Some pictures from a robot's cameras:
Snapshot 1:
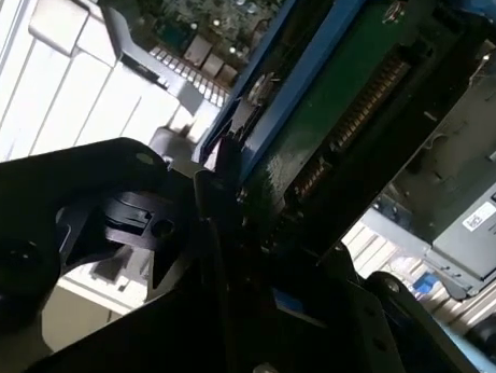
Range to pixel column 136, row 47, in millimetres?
approx. 297 millimeters
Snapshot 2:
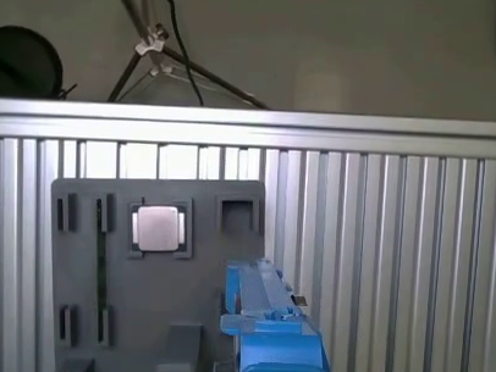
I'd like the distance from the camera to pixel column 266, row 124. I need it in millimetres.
approx. 486 millimeters
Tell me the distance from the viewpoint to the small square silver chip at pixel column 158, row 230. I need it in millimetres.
approx. 455 millimeters
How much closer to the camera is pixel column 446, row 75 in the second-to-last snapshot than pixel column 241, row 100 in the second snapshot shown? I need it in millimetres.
1195 millimeters
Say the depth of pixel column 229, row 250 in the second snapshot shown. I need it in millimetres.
approx. 469 millimeters
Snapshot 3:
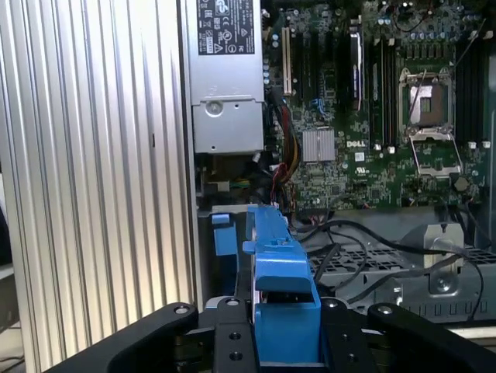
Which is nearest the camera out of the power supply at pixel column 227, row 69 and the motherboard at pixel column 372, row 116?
the power supply
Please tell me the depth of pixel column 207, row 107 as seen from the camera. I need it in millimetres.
approx. 282 millimeters
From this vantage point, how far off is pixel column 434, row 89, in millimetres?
approx. 433 millimeters
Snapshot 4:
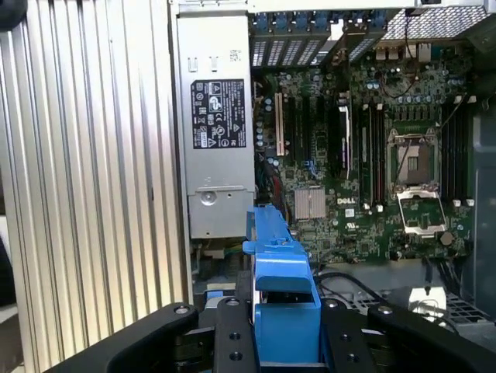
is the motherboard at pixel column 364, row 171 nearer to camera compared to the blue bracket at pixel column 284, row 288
nope
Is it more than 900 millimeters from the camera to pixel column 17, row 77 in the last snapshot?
nope
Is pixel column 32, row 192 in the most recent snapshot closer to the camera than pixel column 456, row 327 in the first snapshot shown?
yep
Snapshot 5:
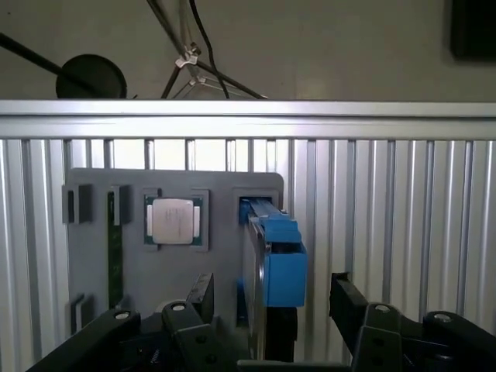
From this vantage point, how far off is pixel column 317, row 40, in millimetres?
approx. 1111 millimeters
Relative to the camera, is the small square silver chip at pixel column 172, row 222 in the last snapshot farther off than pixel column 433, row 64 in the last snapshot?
nope
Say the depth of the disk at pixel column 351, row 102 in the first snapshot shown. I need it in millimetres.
approx. 103 millimeters
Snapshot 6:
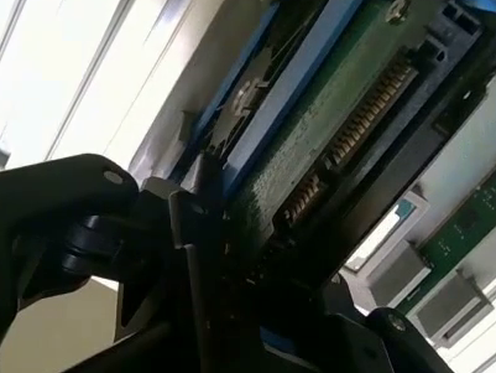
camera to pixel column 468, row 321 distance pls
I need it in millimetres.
approx. 266 millimeters
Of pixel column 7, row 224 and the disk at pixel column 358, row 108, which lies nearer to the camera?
pixel column 7, row 224
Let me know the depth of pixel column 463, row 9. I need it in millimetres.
approx. 99 millimeters
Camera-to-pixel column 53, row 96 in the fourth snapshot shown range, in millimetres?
approx. 465 millimeters
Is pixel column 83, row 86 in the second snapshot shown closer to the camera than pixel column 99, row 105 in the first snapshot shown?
nope
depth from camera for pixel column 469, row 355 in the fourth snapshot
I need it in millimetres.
approx. 82 millimeters
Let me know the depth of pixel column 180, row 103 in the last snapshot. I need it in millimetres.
approx. 238 millimeters
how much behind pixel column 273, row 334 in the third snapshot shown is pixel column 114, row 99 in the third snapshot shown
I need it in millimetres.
approx. 352 millimeters
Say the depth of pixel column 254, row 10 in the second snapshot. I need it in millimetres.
approx. 1331 millimeters
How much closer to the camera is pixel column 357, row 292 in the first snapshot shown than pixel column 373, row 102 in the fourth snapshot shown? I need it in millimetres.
333 millimeters
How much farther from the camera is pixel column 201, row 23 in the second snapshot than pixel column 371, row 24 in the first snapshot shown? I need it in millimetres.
1208 millimeters
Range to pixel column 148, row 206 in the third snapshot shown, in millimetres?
approx. 463 millimeters
